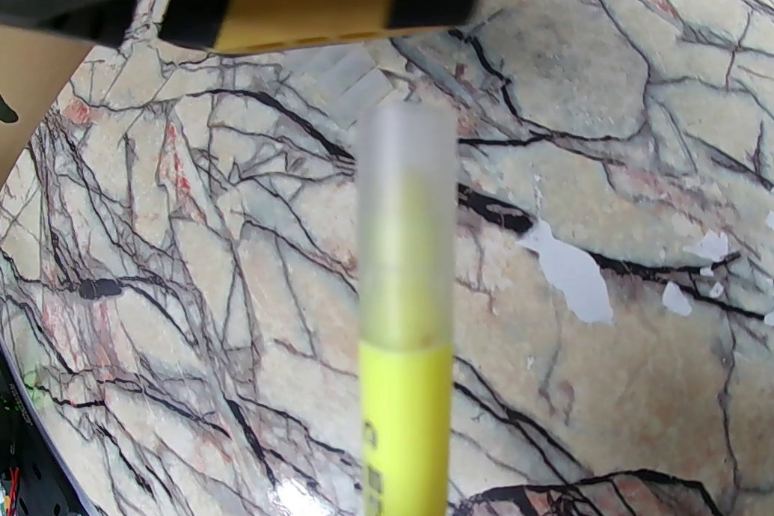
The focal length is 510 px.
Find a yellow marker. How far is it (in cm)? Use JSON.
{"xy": [407, 147], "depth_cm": 6.7}
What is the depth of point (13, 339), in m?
0.301
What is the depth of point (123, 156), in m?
0.315
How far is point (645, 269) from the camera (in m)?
0.193
